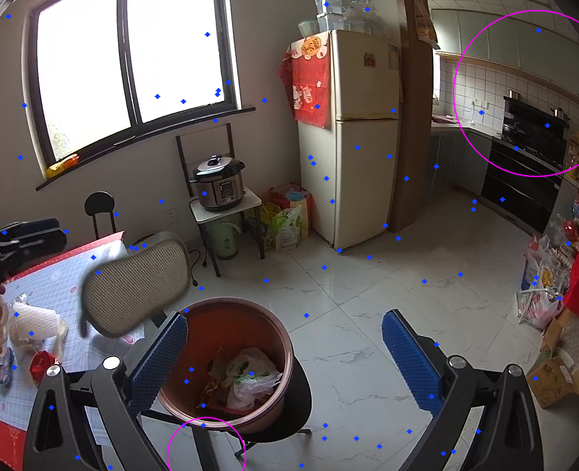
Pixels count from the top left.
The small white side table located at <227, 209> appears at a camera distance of 1.3m.
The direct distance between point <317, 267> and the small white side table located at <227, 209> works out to 0.7m.
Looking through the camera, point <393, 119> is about 1.3m away.
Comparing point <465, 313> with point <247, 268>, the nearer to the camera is point <465, 313>.
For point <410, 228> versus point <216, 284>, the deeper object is point <410, 228>.
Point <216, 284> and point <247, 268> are 0.2m apart.
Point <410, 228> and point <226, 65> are 1.9m apart.
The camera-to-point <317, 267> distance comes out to 1.5m.
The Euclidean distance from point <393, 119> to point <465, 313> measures 1.2m.
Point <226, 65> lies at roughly 1.3m from the camera.
